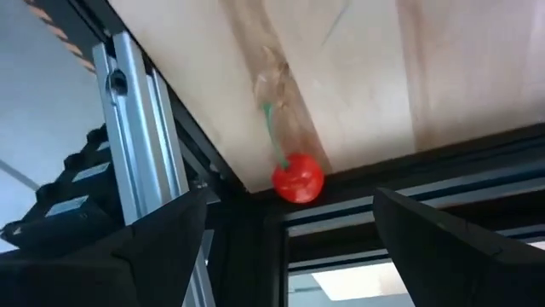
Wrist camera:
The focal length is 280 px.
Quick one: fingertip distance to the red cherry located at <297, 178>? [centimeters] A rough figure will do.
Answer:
approx. 4 centimeters
